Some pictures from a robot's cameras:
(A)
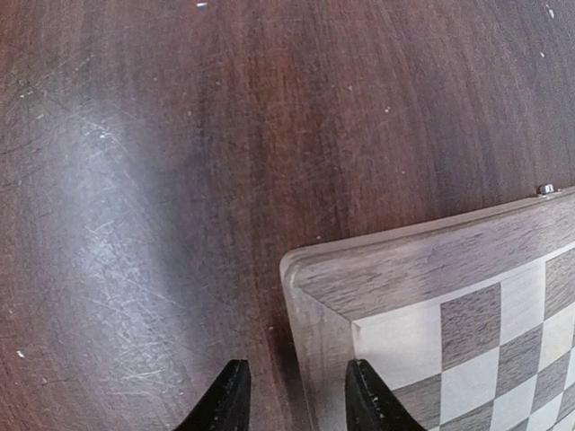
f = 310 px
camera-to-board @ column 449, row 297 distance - 4 inches.
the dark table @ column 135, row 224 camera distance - 4 inches.
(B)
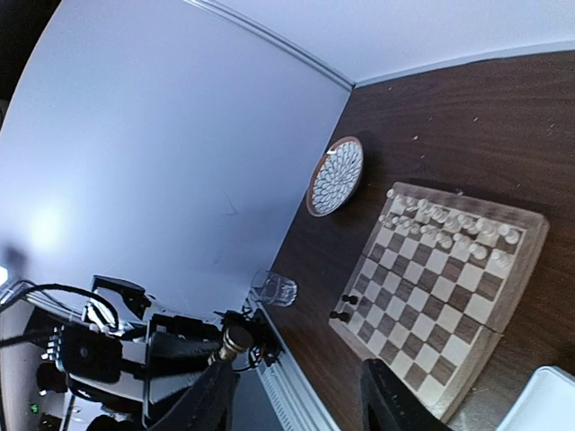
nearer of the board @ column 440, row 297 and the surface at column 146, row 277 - The board @ column 440, row 297.
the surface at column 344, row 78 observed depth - 35 inches.
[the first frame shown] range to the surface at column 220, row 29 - 4 inches.
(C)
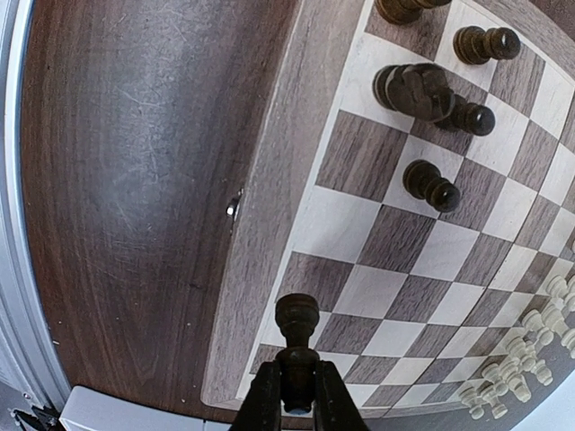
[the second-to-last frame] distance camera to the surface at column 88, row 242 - 29 inches.
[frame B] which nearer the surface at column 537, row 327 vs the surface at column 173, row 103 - The surface at column 537, row 327.
